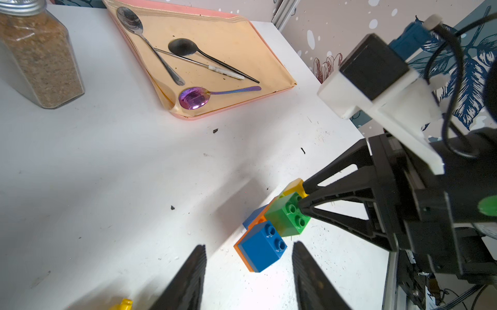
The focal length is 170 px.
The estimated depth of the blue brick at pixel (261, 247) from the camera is 17 cm.
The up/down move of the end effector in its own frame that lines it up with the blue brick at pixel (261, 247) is 7 cm down.
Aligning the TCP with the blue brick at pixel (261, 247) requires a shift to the right.
